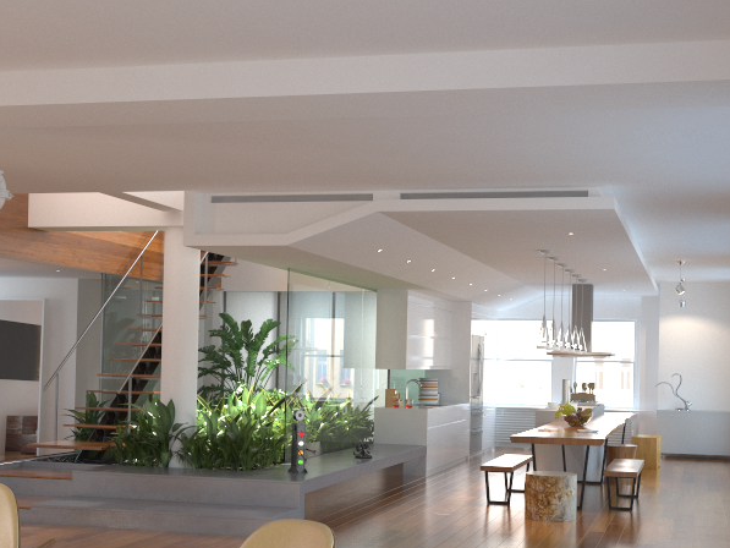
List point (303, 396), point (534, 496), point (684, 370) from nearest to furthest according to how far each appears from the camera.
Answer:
point (534, 496) → point (303, 396) → point (684, 370)

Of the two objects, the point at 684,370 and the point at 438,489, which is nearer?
the point at 438,489

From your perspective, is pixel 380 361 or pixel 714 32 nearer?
pixel 714 32

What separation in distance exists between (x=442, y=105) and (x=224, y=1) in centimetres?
130

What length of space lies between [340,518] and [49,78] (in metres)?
5.05

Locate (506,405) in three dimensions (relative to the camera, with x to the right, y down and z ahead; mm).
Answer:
(2375, 2200, 17961)

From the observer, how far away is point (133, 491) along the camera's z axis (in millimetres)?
9349

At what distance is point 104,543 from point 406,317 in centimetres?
597

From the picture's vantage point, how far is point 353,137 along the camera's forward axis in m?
6.56

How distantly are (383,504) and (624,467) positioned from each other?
7.81 ft

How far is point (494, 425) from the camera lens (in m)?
17.3

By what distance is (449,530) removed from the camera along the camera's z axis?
8772 millimetres

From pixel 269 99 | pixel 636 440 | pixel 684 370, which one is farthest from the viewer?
pixel 684 370

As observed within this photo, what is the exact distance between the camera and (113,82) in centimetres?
554

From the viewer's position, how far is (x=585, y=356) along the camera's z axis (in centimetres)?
1473

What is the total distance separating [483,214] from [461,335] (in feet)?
24.1

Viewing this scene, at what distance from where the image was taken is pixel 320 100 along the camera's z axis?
534 cm

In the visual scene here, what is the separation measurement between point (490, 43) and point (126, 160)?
3.51 m

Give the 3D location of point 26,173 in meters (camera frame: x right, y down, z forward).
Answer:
(-2.48, -0.73, 8.27)

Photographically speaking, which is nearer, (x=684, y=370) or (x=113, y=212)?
(x=113, y=212)

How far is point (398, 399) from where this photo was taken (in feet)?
44.1

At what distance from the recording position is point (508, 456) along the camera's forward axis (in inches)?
450

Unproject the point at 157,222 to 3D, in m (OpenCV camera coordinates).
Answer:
(-1.90, -0.47, 10.18)
